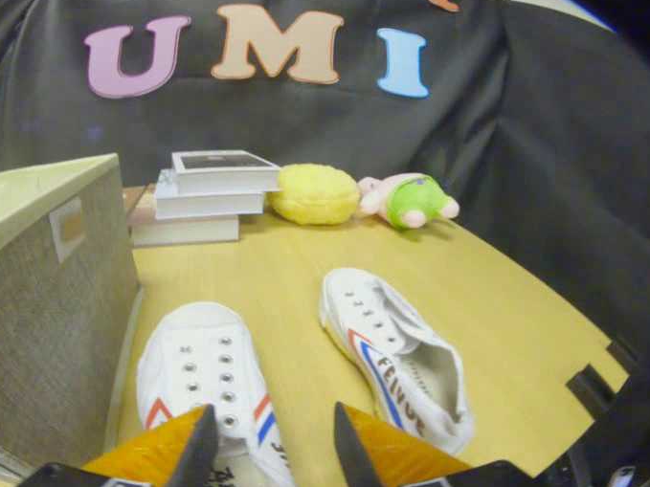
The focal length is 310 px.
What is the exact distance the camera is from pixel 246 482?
0.317 feet

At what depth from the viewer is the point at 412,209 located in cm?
54.1

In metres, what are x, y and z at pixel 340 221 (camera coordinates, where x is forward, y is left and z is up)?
(0.536, -0.027, 0.044)

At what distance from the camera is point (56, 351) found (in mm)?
102

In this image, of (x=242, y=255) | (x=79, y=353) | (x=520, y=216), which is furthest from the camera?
(x=520, y=216)

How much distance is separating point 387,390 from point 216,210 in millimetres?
351

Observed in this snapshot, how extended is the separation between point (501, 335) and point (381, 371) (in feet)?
0.792

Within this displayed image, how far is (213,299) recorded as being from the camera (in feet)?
1.021

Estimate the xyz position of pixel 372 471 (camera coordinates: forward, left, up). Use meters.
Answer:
(0.073, -0.019, -0.081)

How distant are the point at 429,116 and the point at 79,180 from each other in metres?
0.989

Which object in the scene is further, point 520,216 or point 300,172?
point 520,216

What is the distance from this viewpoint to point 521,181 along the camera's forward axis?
93.2 centimetres

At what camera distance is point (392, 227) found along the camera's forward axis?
0.584m

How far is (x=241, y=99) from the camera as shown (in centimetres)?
76.1

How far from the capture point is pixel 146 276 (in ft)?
1.064

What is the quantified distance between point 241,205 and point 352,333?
28.9cm

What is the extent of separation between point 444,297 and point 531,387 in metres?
0.186

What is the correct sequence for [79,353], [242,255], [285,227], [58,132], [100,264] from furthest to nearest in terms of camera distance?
[58,132]
[285,227]
[242,255]
[100,264]
[79,353]

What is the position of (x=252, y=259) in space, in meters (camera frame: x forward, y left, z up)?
(0.395, 0.093, -0.023)

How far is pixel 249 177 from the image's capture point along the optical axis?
44.3cm

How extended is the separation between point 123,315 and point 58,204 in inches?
6.02

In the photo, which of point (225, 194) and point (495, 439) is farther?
point (225, 194)
